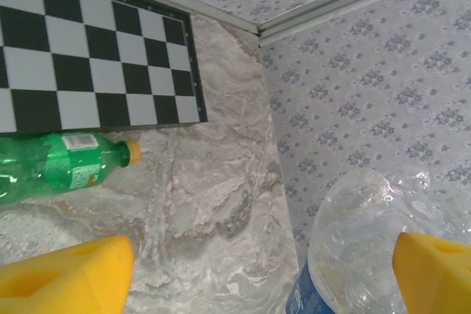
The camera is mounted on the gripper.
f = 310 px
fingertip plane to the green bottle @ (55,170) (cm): 17.3
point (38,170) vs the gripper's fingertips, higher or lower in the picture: higher
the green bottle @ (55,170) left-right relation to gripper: left
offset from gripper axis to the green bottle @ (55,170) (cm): left: 19.1, down: 8.2
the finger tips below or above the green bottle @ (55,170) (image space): below
